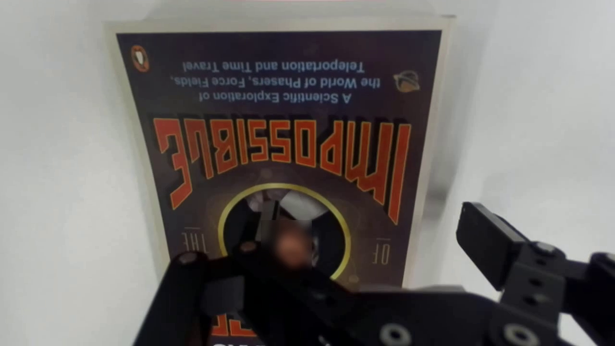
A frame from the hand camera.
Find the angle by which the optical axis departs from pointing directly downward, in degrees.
26
